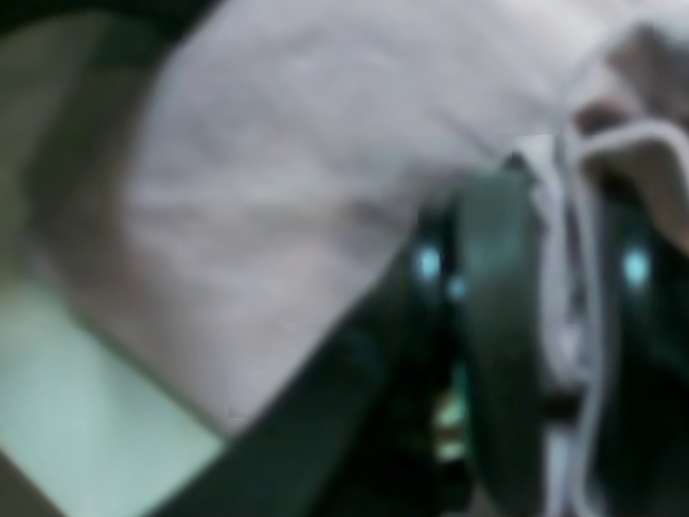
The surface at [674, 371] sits 7.8 cm from the camera.
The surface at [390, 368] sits 8.2 cm from the camera.
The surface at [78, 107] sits 24.9 cm from the camera.
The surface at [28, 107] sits 25.3 cm from the camera.
